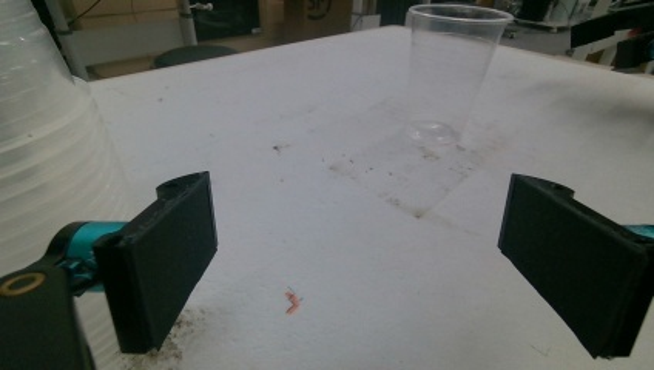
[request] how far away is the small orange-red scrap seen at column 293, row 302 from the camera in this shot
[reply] 14.8 cm.
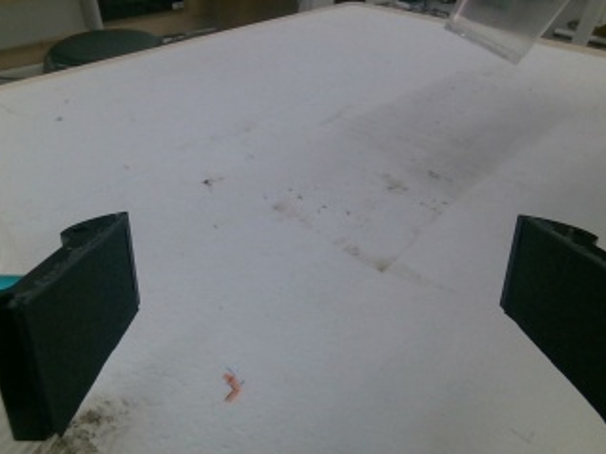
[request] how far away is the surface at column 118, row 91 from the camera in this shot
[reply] 35.4 cm.
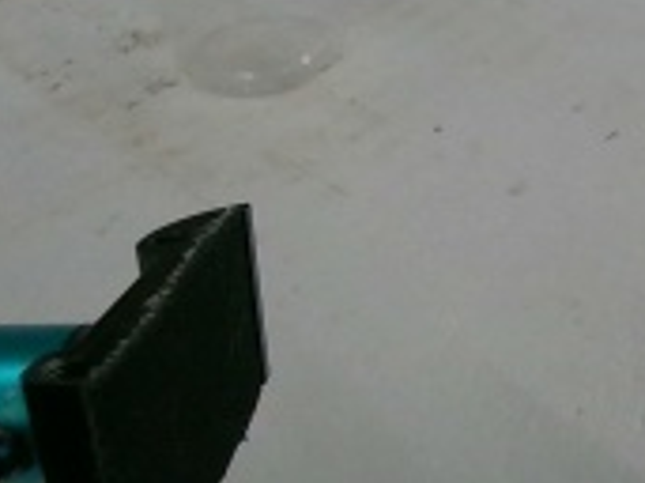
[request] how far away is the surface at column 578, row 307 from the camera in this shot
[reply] 15.9 cm.
